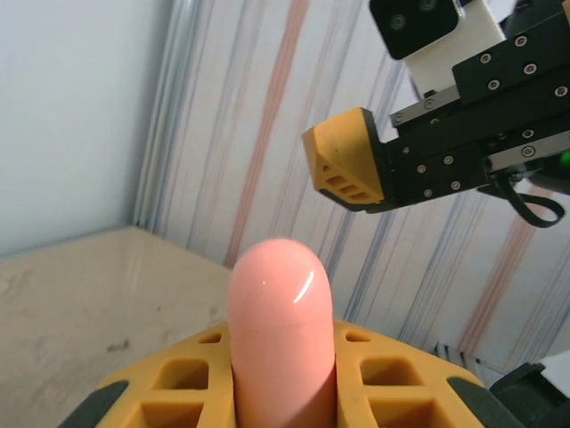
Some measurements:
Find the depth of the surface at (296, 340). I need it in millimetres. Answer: It's 61 mm away.
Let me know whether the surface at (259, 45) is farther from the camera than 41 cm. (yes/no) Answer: Yes.
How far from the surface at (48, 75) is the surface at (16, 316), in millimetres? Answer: ~412 mm
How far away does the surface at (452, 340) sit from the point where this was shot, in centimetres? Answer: About 68.0 cm from the camera.
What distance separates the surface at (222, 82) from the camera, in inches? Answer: 30.0 in or so.
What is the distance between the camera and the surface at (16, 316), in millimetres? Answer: I'd say 442 mm.
